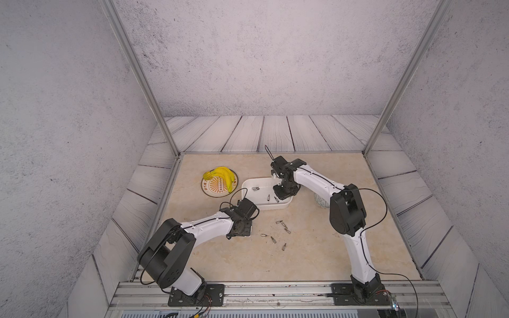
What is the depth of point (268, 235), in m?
0.900
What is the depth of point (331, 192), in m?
0.582
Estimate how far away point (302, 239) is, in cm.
89.0
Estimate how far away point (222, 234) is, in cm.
60.8
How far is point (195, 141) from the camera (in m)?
1.210
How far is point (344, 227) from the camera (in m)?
0.566
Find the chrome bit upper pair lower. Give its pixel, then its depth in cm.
(288, 231), 90.3 cm
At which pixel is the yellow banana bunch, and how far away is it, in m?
(228, 176), 1.033 m
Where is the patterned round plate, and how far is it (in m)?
(216, 187), 1.064 m
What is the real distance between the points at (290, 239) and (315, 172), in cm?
37.5
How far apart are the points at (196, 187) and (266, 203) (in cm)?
38.6
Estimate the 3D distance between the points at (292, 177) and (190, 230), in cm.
38.9
